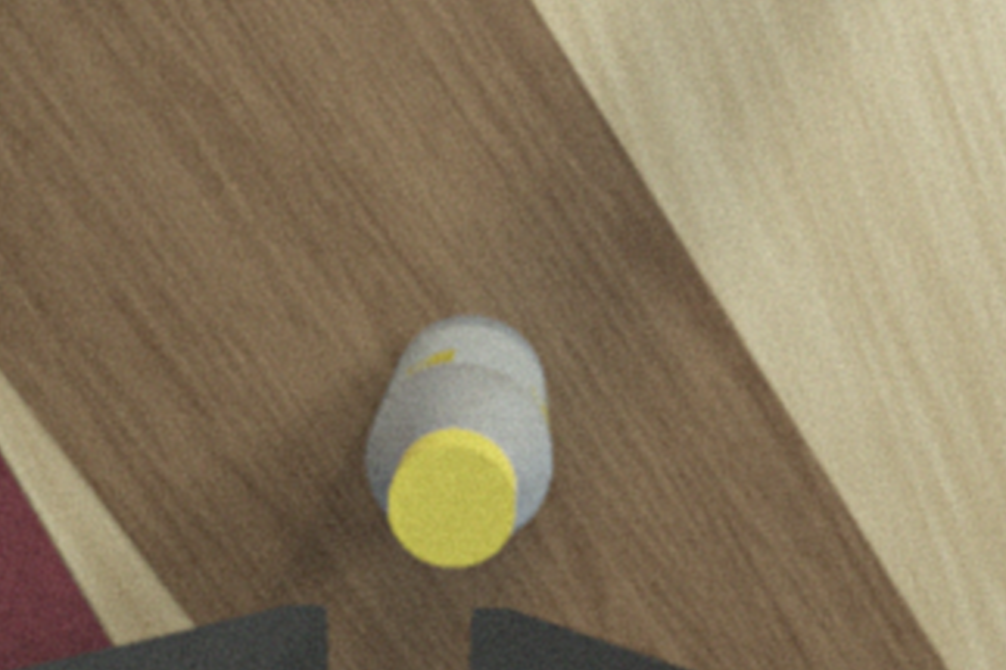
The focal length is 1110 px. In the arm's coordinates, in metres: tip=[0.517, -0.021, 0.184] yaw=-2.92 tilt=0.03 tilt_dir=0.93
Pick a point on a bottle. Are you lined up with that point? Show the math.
Bottle: at (462, 440)
Where the gripper would land: (440, 447)
Offset right in the image ≈ 0.005 m
Offset up in the image ≈ 0.000 m
Image right, in the arm's axes = (cos(yaw), sin(yaw)) = (cos(-2.92), sin(-2.92)) = (-0.976, -0.220)
Image up, in the arm's axes = (-sin(yaw), cos(yaw)) = (0.220, -0.976)
Move = offset right · image right + offset up · image up = 0.005 · (-0.976, -0.220) + 0.000 · (0.220, -0.976) = (-0.005, -0.001) m
New position = tip + move = (0.517, -0.021) + (-0.005, -0.001) = (0.512, -0.022) m
Distance to move = √((-0.005)² + (-0.001)²) = 0.005 m
Lined up (within 0.02 m)? 0.005 < 0.02, so yes
